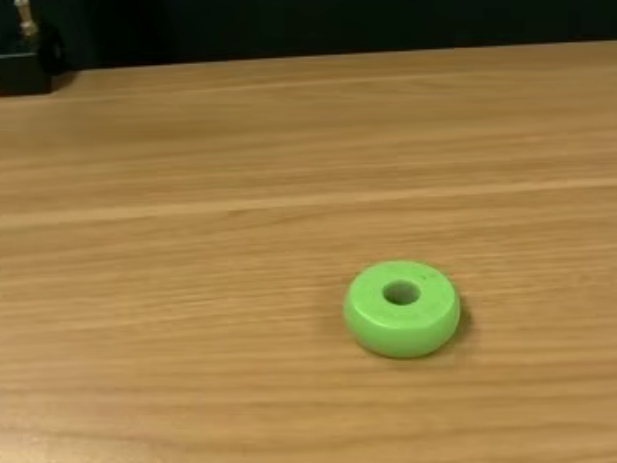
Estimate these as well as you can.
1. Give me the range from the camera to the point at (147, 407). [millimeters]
Roughly 293 millimeters from the viewpoint.
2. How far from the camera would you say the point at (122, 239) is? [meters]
I'd say 0.396 meters.
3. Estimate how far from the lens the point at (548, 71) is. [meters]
Maybe 0.557 meters.
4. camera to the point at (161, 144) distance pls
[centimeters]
Approximately 48.9 centimeters.
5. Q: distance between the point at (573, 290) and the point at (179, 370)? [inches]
Straight line: 7.7 inches.
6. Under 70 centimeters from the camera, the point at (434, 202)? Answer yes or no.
Yes
